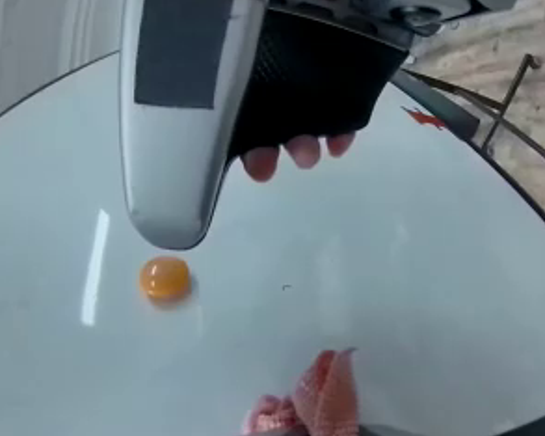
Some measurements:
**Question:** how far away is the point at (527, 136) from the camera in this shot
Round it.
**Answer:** I'd estimate 87 cm.

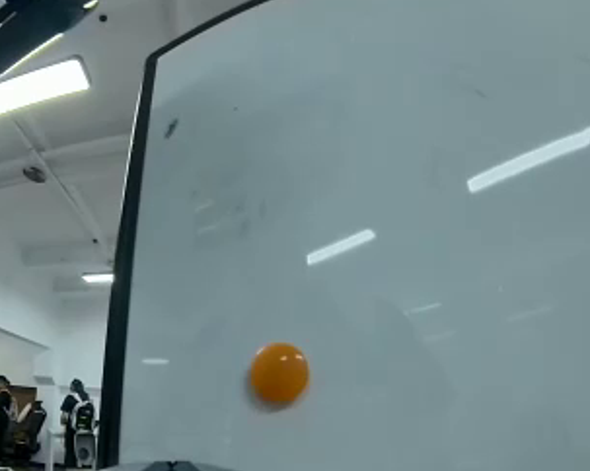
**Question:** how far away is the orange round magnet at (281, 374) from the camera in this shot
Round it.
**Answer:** I'd estimate 15 cm.

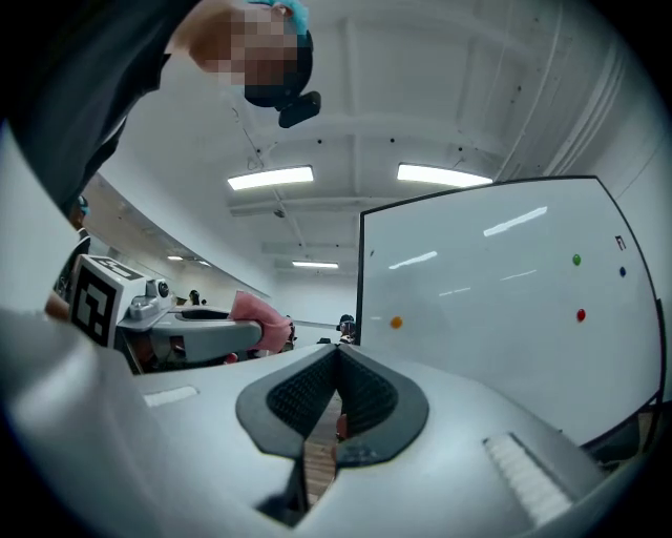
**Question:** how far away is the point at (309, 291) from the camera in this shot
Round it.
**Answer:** I'd estimate 490 cm.

